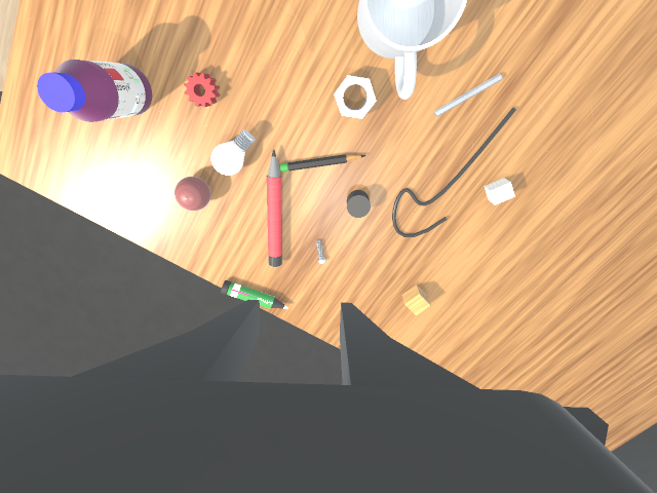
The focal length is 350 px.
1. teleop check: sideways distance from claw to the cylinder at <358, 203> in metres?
0.05 right
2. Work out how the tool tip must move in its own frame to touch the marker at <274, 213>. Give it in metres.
0.05 left, 0.02 up and 0.29 forward
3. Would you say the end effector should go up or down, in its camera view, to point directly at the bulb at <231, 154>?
up
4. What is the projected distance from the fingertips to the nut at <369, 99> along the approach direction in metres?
0.25
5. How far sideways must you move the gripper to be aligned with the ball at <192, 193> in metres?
0.14 left
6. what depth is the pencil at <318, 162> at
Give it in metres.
0.40
